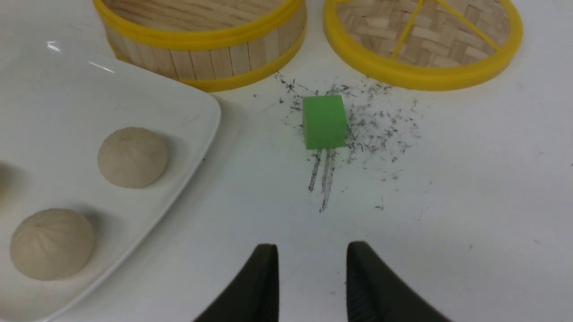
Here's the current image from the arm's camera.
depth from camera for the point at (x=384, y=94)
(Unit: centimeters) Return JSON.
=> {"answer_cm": 40.9}
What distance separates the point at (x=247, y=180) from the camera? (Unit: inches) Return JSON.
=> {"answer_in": 13.7}
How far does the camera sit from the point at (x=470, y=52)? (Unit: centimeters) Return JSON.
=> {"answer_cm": 41.3}
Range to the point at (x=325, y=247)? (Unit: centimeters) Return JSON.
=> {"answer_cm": 31.1}
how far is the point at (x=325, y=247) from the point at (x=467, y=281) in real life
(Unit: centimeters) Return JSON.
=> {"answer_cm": 10.5}
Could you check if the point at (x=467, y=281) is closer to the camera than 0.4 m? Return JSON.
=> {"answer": true}
